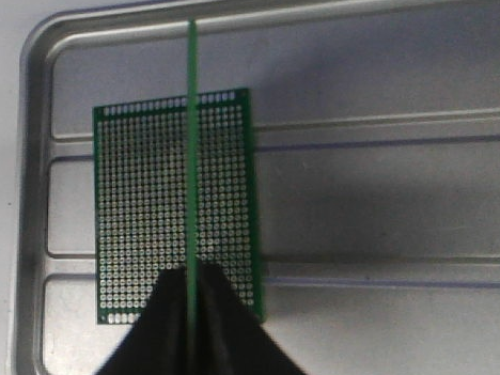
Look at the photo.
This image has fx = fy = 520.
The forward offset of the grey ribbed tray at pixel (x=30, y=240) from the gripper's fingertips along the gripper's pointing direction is 8.0 cm.
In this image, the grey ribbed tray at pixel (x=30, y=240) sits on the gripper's left.
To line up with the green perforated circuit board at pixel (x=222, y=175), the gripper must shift right.
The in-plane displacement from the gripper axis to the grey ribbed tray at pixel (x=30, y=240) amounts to 6.1 cm to the left and 2.8 cm down.
